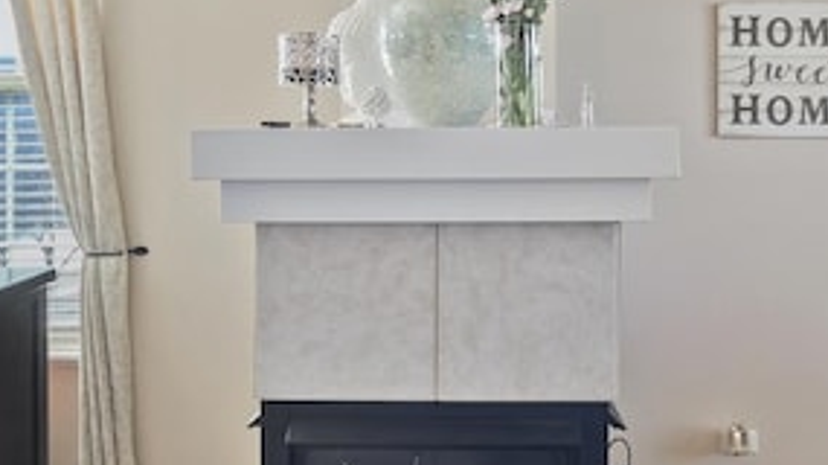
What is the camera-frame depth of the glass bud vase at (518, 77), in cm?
167.1
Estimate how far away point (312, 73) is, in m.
1.774
